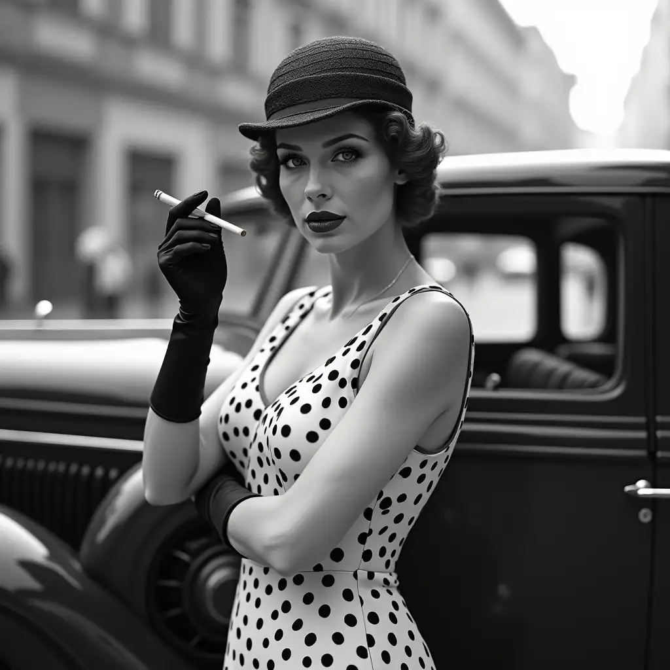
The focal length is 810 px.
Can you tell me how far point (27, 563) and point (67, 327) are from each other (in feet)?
3.78

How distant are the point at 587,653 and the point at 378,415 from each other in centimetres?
108

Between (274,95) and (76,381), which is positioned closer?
(274,95)

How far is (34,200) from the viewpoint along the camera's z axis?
15.1 m

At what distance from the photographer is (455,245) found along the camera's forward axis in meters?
24.4

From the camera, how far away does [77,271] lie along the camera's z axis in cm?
1600

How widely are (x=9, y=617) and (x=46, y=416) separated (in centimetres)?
70

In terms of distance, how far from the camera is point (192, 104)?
18891 millimetres

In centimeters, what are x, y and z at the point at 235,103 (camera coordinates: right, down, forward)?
(-248, -580, 2031)

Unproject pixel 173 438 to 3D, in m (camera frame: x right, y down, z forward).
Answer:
(-0.32, 0.20, 1.59)

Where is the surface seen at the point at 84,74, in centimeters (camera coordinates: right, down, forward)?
(-485, -504, 1566)

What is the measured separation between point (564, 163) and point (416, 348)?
3.41 feet

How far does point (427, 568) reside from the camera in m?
2.01

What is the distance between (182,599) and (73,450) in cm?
63

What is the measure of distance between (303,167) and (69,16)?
1565 centimetres

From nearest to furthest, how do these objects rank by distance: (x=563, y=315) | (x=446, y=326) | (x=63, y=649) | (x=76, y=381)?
1. (x=446, y=326)
2. (x=63, y=649)
3. (x=76, y=381)
4. (x=563, y=315)

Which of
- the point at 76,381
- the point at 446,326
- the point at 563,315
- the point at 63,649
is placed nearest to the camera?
the point at 446,326

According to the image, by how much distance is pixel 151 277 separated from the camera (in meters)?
17.0

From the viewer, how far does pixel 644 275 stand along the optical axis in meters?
2.00

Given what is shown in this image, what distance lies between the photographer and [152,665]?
1.92 metres

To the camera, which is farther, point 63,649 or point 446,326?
point 63,649

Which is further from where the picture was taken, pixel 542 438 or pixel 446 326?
pixel 542 438

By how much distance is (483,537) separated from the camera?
1.99 m
